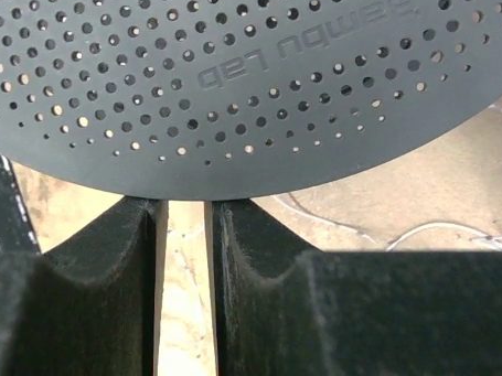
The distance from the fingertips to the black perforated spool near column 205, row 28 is 6 centimeters.
